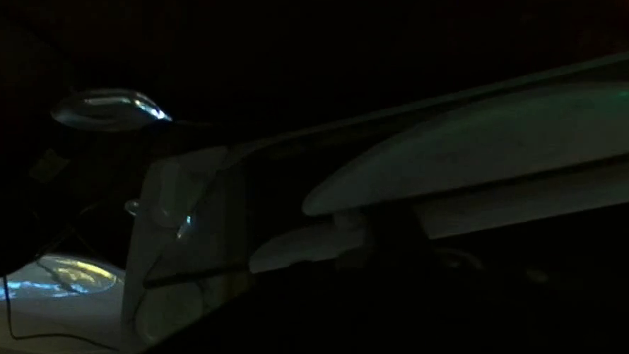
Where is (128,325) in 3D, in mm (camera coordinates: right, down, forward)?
(-101, 81, 277)

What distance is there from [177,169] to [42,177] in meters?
0.10

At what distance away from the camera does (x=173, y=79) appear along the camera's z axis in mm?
327

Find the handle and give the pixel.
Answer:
(578,190)

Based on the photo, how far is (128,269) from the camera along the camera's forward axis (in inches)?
11.82

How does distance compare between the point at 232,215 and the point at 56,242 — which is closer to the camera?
the point at 232,215

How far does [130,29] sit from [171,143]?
8.8cm

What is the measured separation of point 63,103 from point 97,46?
4.2 centimetres

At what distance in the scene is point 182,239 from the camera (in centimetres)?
30.2

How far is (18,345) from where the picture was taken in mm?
527

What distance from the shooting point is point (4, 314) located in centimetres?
47.9

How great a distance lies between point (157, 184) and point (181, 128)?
0.05 m

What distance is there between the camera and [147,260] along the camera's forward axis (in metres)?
0.30

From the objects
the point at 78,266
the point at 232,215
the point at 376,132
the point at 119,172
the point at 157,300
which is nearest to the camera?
the point at 157,300

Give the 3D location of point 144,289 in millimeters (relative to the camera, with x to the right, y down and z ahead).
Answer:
(-96, 63, 287)

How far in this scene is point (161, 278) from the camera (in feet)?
0.94

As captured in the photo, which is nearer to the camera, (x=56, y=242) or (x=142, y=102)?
(x=142, y=102)

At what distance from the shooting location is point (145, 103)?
1.078 ft
